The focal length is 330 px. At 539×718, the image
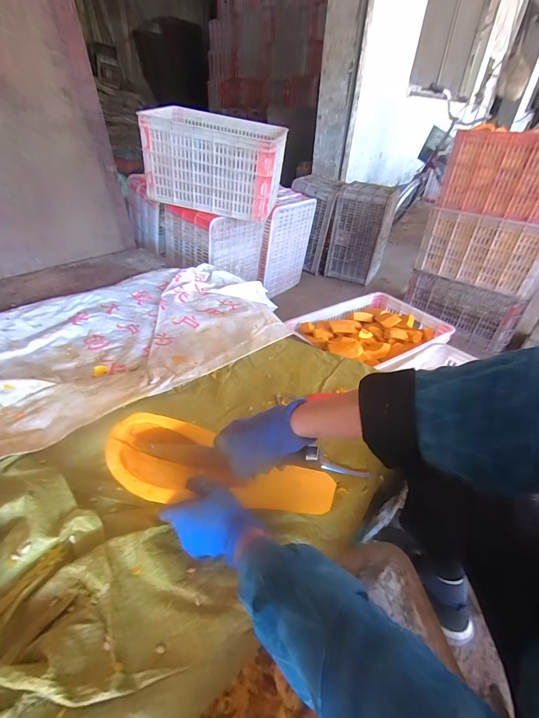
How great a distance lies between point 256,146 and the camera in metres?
1.185

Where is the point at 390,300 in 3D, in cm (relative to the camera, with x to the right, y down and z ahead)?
(50.8, -24.7, 136.8)

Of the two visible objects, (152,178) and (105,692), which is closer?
(105,692)

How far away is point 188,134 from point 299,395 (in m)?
1.075

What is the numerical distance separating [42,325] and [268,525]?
80.3 centimetres

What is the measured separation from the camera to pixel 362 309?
1.372 m

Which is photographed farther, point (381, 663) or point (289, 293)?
point (289, 293)

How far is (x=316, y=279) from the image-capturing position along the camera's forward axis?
2.200 m

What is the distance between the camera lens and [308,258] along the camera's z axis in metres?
2.186

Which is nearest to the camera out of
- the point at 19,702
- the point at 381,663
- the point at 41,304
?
the point at 381,663

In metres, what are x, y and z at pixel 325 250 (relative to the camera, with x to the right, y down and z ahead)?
(0.379, -0.729, 2.194)

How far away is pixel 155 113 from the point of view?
1265mm

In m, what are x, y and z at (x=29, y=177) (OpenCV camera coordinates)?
(-0.839, -0.634, 1.137)

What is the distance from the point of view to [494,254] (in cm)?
142.7

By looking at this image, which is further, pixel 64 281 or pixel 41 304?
pixel 64 281

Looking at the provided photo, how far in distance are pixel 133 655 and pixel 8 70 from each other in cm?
155.0

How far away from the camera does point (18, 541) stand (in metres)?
0.449

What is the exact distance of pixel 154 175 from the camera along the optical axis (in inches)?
52.16

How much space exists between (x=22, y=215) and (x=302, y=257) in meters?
1.376

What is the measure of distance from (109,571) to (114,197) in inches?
55.82

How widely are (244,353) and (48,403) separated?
43.0cm

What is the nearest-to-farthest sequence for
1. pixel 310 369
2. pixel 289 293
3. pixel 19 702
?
pixel 19 702 < pixel 310 369 < pixel 289 293

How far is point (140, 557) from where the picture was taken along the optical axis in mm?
446
